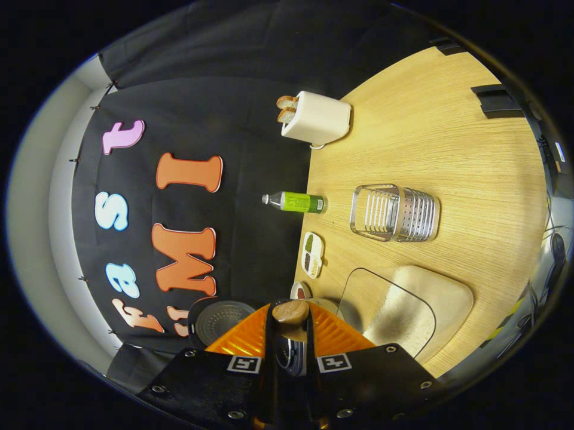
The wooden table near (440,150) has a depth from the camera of 20.0 centimetres.
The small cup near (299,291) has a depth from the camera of 69.6 centimetres.
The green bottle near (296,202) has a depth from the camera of 56.2 centimetres.
